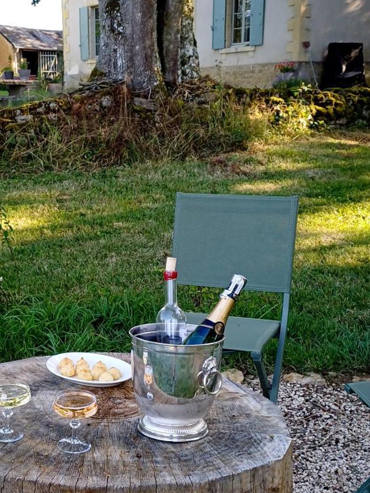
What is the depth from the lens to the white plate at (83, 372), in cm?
222.1
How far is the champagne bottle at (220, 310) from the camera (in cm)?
171.3
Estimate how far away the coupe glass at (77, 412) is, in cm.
185.5
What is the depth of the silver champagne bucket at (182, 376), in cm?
165.8
